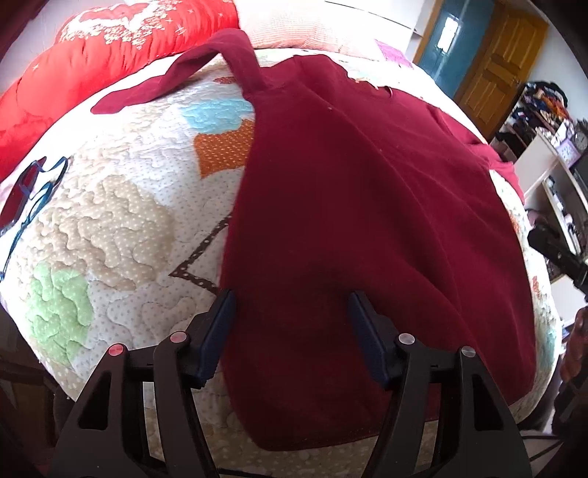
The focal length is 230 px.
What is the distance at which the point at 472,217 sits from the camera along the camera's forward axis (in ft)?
0.603

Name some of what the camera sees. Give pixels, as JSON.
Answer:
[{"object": "red quilted pillow", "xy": [110, 48]}]

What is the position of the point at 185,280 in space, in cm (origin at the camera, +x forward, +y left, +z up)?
(13.2, 6.7, -2.5)

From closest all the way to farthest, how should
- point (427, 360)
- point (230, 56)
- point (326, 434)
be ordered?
point (427, 360), point (326, 434), point (230, 56)

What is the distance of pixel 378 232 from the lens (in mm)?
145

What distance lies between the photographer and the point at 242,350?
0.108 meters

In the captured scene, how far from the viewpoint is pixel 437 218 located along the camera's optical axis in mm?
174

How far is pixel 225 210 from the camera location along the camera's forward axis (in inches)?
6.24

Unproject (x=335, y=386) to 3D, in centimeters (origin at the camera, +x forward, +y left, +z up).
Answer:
(10.2, -2.4, -7.7)

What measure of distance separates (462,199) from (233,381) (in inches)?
10.63

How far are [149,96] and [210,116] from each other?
0.113m

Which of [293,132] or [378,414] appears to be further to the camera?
[293,132]

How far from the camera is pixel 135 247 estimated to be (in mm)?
133

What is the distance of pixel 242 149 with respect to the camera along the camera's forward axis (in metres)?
0.195

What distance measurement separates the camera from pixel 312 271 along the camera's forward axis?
131 mm

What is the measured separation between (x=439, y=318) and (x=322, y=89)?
0.302 metres

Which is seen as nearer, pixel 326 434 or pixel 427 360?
pixel 427 360

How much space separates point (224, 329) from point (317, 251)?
70 mm
